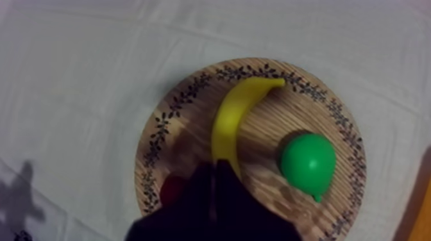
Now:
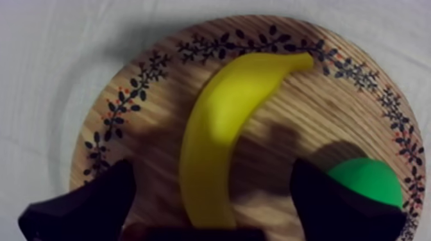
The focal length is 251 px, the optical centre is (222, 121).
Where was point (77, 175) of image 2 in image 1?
[146, 138]
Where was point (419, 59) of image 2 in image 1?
[361, 85]
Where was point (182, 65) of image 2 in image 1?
[217, 81]
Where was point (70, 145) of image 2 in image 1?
[143, 120]
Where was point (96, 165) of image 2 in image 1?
[160, 131]
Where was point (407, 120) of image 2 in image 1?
[347, 120]
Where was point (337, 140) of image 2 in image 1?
[301, 128]
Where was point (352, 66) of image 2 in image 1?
[310, 87]
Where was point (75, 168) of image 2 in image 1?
[145, 133]
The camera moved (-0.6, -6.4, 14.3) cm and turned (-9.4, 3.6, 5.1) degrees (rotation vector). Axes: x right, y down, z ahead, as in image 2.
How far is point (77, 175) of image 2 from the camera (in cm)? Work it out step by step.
In image 1: (146, 138)
Lens distortion: too large to triangulate
Estimated depth ~ 17.3 cm
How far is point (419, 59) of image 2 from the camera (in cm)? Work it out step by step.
In image 1: (361, 85)
Lens distortion: too large to triangulate
Estimated depth ~ 16.8 cm
